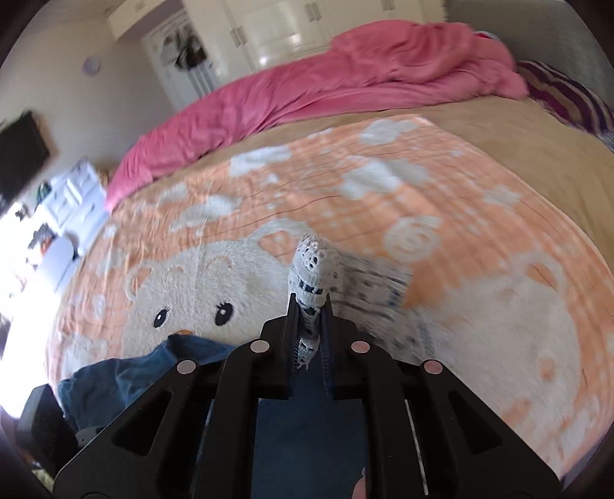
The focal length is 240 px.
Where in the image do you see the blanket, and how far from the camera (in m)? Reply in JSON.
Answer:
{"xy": [383, 200], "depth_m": 0.296}

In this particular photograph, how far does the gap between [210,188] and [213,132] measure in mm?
329

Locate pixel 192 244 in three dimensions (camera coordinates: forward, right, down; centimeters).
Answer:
(37.1, -19.5, -0.2)

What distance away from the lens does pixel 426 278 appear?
0.205m

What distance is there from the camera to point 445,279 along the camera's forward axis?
0.642 ft

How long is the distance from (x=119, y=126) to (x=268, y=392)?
9.254 ft

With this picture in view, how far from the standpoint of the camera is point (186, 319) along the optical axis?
0.875ft

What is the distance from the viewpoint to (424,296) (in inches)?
7.63

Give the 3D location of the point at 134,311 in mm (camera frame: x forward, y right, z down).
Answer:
(304, -284, 110)

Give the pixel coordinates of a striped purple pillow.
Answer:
(567,96)

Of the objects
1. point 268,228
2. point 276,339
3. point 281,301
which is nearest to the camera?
point 276,339

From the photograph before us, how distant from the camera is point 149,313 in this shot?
0.292 meters

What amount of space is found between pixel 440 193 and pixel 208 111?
2.483 feet

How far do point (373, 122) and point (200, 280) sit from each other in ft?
1.507

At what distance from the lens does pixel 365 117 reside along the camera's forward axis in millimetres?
545

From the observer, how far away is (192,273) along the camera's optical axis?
1.049 feet

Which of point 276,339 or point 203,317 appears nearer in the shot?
point 276,339

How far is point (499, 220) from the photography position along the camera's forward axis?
0.211 metres

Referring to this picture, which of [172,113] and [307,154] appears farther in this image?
[172,113]
